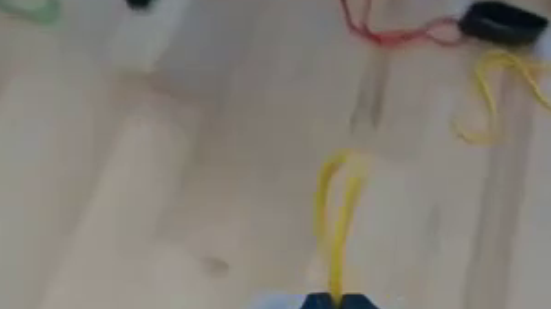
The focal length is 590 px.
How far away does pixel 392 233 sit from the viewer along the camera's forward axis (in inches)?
14.48

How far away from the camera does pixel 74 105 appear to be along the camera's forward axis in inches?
15.95

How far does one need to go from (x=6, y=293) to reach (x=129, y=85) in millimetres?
162

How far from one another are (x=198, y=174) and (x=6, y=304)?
0.14 meters

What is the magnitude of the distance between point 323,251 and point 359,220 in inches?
1.26

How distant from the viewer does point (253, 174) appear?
0.38 metres

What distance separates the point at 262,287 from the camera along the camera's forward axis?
1.129ft

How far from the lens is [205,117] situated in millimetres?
405

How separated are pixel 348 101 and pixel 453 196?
0.316 ft

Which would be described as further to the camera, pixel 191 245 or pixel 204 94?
pixel 204 94

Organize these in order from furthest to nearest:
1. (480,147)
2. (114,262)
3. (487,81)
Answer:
(487,81)
(480,147)
(114,262)

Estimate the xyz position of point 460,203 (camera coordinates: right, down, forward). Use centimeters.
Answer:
(11.8, 3.2, 38.1)

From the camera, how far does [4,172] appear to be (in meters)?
0.38

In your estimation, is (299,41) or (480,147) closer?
(480,147)

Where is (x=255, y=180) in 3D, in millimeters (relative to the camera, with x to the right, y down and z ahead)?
(-13, 17, 382)

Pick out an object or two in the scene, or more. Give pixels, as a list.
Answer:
- yellow rubber band [334,223]

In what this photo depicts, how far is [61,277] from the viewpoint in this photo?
1.118 feet

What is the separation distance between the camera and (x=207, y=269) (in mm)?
348
